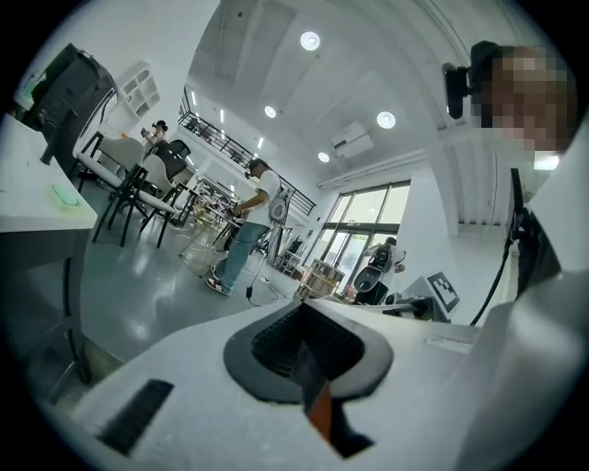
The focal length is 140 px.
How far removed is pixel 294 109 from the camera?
14.952ft

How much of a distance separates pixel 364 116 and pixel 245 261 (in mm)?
5292

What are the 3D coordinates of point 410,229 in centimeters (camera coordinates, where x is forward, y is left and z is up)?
(266.8, -250.8, 7.2)

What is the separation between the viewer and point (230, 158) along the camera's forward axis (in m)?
4.976

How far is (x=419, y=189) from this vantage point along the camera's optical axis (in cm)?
287.4

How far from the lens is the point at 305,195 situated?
23.175ft

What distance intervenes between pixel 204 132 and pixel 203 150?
3.698 feet

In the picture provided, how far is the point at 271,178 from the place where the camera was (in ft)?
4.405

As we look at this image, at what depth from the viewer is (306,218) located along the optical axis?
270.85 inches

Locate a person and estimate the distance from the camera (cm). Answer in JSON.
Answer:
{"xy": [247, 243], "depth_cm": 127.9}

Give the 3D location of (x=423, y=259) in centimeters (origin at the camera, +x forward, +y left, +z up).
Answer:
(214.5, -239.7, -53.4)

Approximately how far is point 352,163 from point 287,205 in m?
5.446

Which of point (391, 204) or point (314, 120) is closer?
point (391, 204)

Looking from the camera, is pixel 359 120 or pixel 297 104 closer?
pixel 359 120

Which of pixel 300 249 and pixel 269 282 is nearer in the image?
pixel 269 282

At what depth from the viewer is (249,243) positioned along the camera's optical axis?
1.291 meters

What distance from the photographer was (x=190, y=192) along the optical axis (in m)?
2.134

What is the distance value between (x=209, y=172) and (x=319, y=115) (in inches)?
204.32
